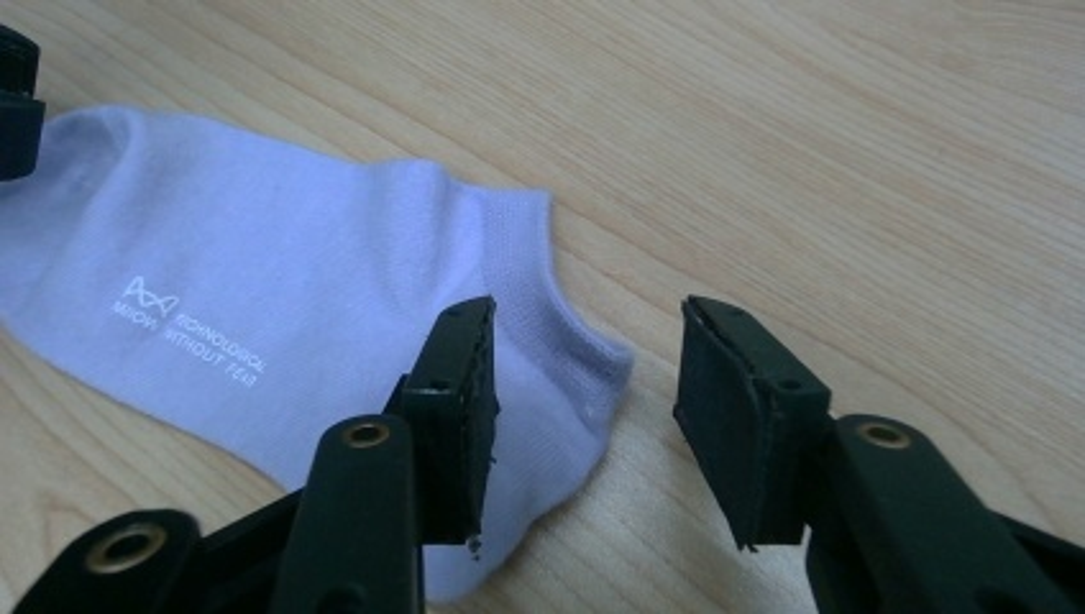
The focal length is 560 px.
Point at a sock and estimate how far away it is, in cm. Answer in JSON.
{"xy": [259, 318], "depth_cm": 13.6}
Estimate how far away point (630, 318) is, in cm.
13.2
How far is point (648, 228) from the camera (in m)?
0.143
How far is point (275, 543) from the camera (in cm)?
6.4
